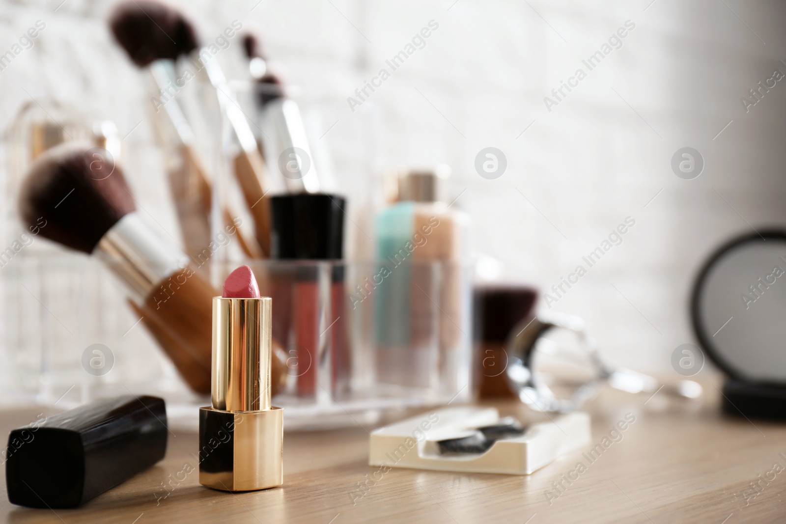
the brush ferrule at [292, 145] width across (centimeters): 1.3
width (the gold lipstick base) (centimeters): 2.4
the black bottle cap at [84, 452] span across (centimeters): 2.6
